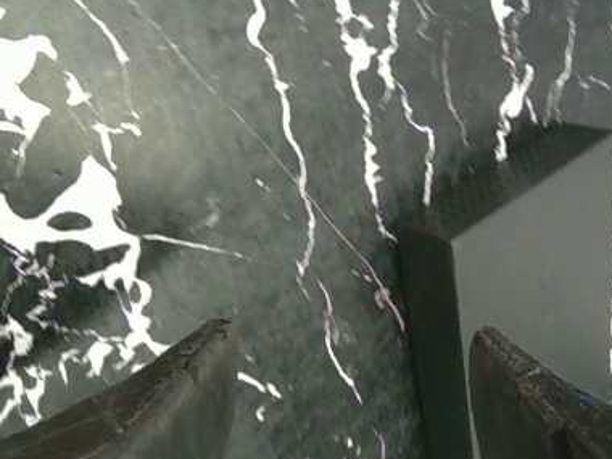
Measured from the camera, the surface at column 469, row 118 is 24 cm away.
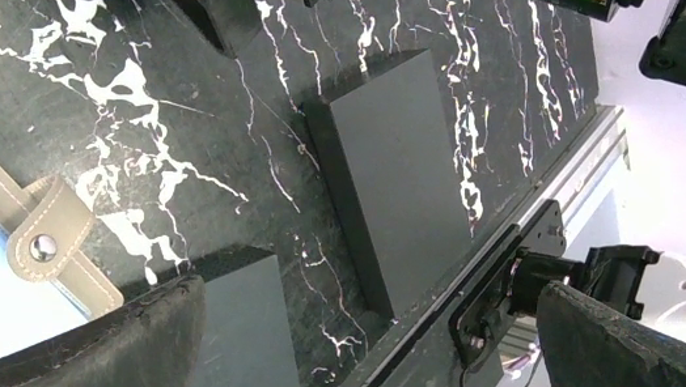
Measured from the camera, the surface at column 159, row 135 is 28 cm away.
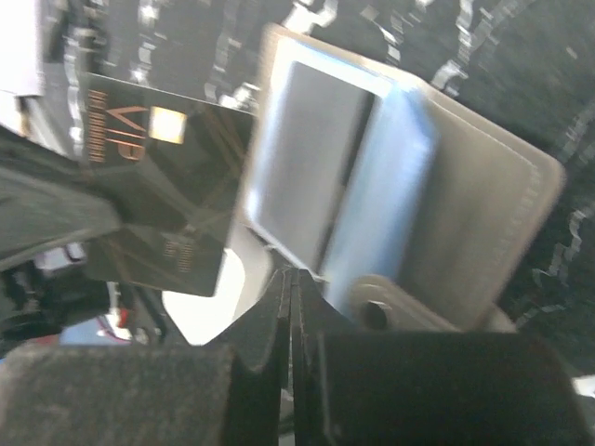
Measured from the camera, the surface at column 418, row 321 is 10 cm away.
